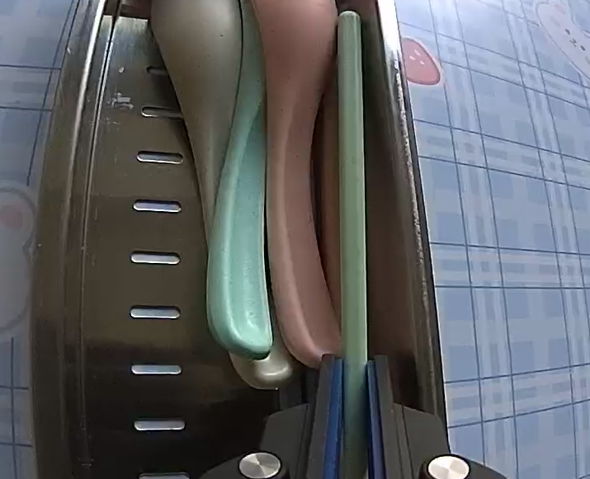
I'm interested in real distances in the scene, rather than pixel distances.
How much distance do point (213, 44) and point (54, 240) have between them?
0.083 meters

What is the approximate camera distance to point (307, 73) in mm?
151

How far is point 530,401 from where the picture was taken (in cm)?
17.4

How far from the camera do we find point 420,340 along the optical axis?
0.122m

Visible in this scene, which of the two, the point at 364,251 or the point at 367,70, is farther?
the point at 367,70

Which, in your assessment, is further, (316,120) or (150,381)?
(316,120)

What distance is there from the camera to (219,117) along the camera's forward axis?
0.492ft

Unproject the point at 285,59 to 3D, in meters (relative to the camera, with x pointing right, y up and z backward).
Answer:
(-0.004, 0.055, -0.150)

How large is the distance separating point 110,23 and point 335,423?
14.6 centimetres

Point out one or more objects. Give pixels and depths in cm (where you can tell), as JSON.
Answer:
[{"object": "steel utensil tray", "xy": [84, 185]}, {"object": "pink spoon", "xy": [295, 86], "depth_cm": 15.0}, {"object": "mint spoon", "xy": [241, 227], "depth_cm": 13.8}, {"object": "long pale green chopstick", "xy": [352, 202], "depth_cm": 13.2}, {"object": "grey spoon", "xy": [195, 54], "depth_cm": 15.0}]

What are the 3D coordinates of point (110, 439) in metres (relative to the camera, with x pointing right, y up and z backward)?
(-0.052, -0.055, -0.127)

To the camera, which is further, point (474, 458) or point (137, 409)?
point (474, 458)

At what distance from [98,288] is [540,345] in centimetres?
16.3

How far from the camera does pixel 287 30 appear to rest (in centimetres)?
14.9

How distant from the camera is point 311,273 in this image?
0.139 meters

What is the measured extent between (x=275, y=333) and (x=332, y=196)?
0.144ft

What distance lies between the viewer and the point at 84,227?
0.449ft

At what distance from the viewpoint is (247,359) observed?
129 millimetres
